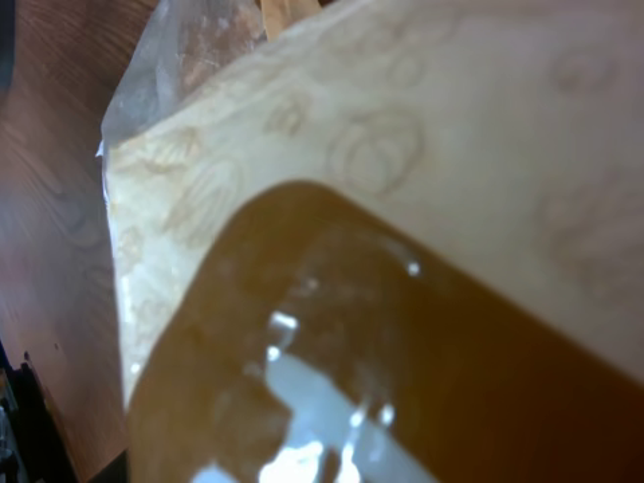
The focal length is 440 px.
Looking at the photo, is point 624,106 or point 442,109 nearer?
point 624,106

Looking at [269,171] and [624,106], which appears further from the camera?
[269,171]

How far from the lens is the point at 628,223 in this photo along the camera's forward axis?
8.2 cm

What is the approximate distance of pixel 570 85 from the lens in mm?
86

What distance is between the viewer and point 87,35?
0.780 feet

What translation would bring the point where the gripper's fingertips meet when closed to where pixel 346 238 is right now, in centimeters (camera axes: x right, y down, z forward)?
(1.2, -3.5, 2.2)

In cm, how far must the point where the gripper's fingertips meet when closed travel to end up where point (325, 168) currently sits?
6.3

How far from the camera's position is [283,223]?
0.422 ft

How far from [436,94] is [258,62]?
0.066m

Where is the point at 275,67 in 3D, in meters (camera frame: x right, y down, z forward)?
(-0.015, -0.055, 0.136)

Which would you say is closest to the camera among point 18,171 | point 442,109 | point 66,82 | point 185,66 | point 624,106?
point 624,106

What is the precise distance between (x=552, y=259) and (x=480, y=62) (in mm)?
44

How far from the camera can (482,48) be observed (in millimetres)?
95

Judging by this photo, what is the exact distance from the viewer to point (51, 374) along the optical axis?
344mm

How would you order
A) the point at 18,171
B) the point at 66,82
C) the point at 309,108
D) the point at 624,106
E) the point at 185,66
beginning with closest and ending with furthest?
the point at 624,106, the point at 309,108, the point at 185,66, the point at 66,82, the point at 18,171

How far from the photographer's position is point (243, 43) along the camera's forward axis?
15.0 centimetres

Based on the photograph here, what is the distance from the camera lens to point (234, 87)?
0.485 ft

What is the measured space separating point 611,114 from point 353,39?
0.064 meters

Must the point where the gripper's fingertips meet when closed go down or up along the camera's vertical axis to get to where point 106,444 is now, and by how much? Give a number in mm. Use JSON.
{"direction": "down", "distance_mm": 96}

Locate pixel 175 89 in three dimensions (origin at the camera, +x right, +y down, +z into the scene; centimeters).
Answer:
(-6.2, -6.4, 17.9)

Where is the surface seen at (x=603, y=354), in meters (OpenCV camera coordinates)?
(0.053, 0.021, 0.084)

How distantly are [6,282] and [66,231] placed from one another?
22.1 centimetres

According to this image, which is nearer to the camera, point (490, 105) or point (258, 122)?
point (490, 105)

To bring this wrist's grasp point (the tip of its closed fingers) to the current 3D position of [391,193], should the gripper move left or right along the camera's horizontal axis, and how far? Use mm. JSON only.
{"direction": "right", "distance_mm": 23}

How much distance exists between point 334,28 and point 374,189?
0.154 ft

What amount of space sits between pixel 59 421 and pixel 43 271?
12.3 cm

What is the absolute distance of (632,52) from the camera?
0.079 metres
